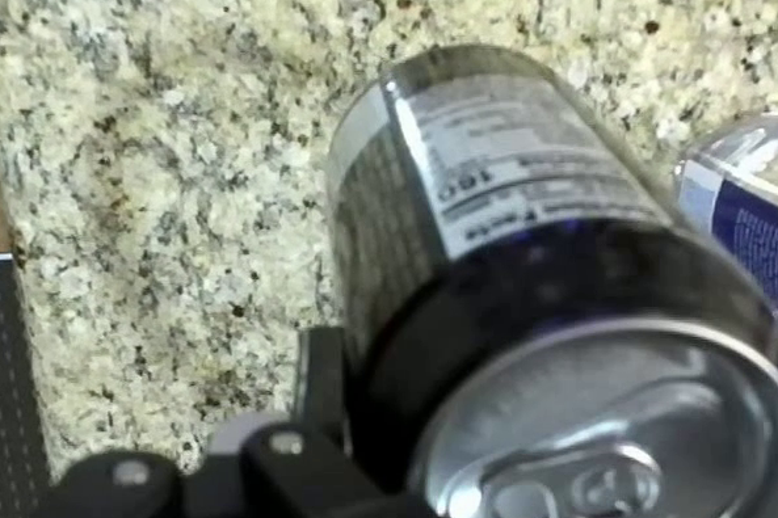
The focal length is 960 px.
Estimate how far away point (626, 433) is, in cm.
12.9
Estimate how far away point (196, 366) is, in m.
0.379
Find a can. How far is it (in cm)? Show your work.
Location: (571, 399)
Edges: (347, 334), (764, 297)
Apparent size = √((764 - 347)² + (334 - 297)²) = 419 px
Physical size ≈ 6.0 cm
Distance = focal length × physical size / apparent size = 960 × 6.0 / 419 = 13.7 cm
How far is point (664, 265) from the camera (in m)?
0.129
